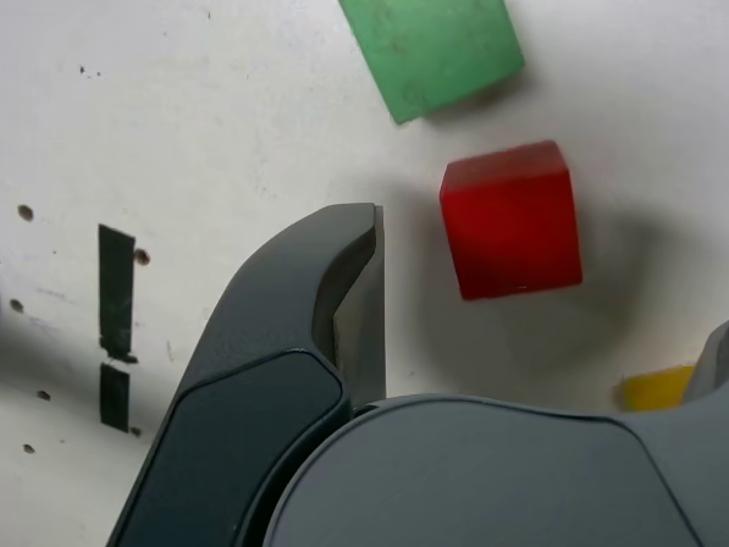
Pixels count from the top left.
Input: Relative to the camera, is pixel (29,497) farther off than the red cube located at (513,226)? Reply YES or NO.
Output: YES
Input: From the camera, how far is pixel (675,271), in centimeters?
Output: 18 cm
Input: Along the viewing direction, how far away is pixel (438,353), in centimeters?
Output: 23 cm
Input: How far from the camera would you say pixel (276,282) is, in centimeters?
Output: 9 cm
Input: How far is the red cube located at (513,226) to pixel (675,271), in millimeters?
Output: 83 mm
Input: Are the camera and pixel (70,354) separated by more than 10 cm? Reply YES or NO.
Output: YES
